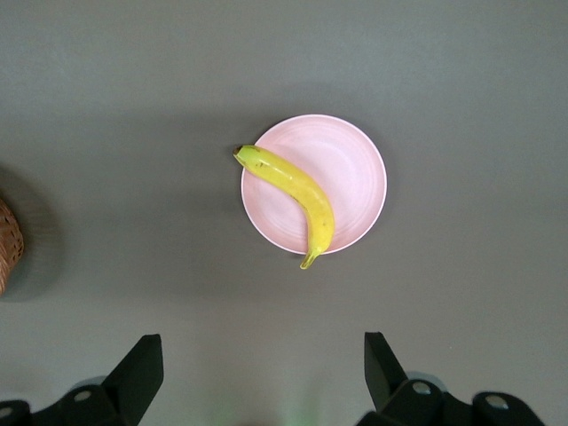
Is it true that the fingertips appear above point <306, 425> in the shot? Yes.
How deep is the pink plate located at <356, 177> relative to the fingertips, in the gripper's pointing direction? About 322 millimeters.
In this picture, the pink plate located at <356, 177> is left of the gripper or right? Right.
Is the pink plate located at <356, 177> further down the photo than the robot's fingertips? No.
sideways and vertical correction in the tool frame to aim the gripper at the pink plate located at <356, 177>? 111 millimeters right, 73 millimeters up.
